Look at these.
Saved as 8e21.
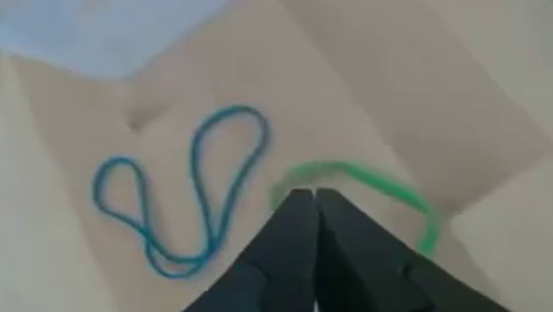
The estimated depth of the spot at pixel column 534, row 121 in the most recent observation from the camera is 7.8 inches.
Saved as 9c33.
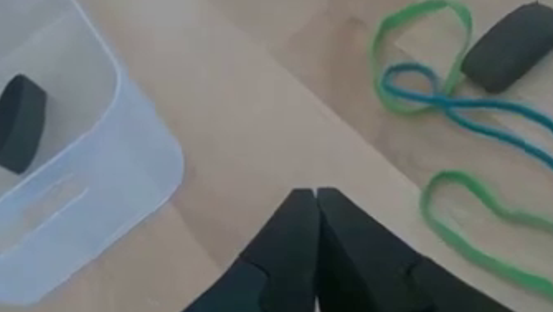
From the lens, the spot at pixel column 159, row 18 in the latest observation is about 13.4 inches away.
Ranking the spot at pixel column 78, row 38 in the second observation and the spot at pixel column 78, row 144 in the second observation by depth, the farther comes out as the spot at pixel column 78, row 38 in the second observation.
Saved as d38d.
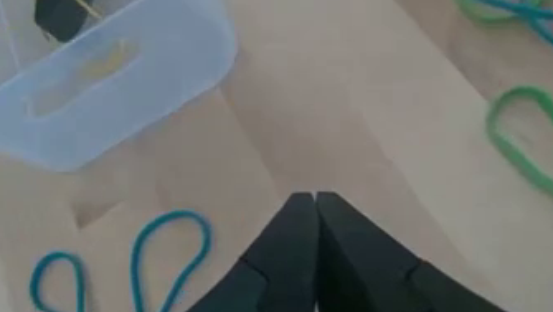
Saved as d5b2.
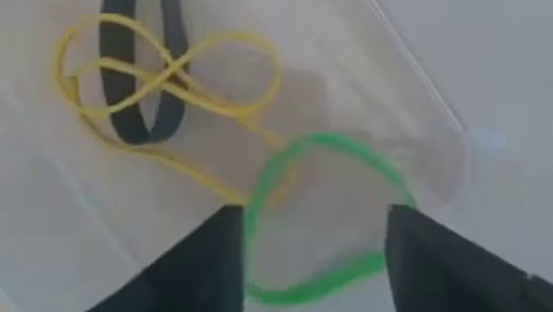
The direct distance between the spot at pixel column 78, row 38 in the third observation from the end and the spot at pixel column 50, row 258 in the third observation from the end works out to 6.5 inches.
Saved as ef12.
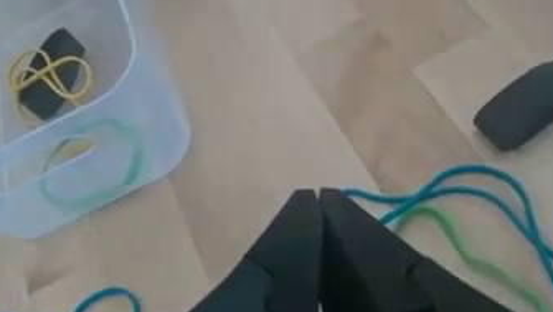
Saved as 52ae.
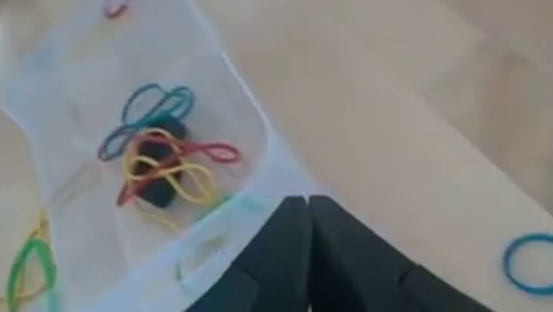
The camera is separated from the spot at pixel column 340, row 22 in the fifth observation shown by 12.3 inches.
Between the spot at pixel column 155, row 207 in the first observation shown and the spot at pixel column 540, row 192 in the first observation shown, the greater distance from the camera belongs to the spot at pixel column 155, row 207 in the first observation shown.
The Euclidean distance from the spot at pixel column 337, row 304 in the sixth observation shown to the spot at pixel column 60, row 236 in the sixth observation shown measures 12.8 inches.
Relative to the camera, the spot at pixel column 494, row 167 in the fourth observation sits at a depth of 7.1 inches.
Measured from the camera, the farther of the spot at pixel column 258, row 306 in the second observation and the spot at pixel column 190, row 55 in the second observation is the spot at pixel column 190, row 55 in the second observation.
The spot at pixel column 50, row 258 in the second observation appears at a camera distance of 10.0 inches.
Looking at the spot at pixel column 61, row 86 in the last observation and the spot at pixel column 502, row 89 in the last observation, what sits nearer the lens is the spot at pixel column 502, row 89 in the last observation.
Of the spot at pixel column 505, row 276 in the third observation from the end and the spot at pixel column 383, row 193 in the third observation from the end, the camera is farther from the spot at pixel column 383, row 193 in the third observation from the end.
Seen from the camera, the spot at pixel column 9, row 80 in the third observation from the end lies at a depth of 7.1 inches.
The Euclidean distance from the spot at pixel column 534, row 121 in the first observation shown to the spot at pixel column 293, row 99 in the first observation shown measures 3.7 inches.
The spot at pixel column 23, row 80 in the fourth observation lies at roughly 7.1 inches from the camera.
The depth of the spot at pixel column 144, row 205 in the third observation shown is 10.0 inches.
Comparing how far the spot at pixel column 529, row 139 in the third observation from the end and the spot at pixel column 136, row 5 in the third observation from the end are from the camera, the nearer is the spot at pixel column 136, row 5 in the third observation from the end.
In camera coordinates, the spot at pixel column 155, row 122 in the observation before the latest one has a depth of 10.3 inches.
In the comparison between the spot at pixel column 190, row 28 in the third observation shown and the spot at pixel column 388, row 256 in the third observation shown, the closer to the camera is the spot at pixel column 388, row 256 in the third observation shown.
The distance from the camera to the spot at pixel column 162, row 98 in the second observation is 12.2 inches.
